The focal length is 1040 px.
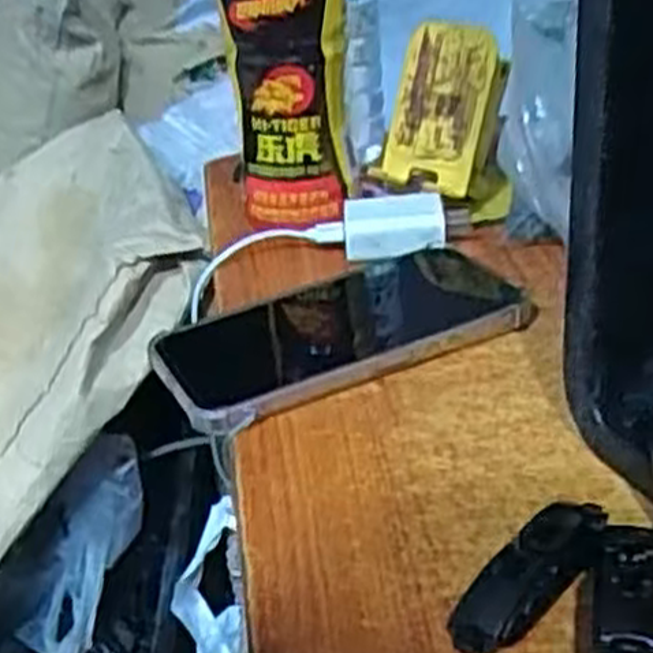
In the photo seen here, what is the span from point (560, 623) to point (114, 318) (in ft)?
1.553

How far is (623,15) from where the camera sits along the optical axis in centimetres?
33.5

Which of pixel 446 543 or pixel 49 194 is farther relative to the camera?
pixel 49 194

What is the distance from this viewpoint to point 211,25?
1355mm

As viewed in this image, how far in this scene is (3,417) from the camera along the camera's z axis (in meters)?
0.810

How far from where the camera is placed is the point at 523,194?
0.540m

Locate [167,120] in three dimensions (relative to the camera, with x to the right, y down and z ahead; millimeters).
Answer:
(-155, -198, 1014)

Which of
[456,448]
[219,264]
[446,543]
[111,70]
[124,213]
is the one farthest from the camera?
[111,70]

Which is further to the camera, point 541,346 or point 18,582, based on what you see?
point 18,582

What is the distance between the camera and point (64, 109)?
54.98 inches

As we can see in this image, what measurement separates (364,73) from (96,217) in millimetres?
261

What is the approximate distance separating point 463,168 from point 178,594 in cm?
35.0

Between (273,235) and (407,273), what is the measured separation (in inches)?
5.56

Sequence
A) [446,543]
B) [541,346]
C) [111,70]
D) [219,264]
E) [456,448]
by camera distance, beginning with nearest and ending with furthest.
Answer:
[446,543] → [456,448] → [541,346] → [219,264] → [111,70]

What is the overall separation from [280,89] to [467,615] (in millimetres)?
327

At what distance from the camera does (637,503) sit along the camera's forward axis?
0.379 meters

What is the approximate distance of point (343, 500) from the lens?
0.394 metres

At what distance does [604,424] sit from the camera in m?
0.387

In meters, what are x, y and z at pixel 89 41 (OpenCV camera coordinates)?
(-0.309, -0.370, 1.365)

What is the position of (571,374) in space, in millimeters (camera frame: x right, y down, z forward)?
(92, 19, 395)

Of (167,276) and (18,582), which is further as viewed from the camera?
(18,582)

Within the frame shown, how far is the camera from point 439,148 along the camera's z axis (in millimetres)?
589

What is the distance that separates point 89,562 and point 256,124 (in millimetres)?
402
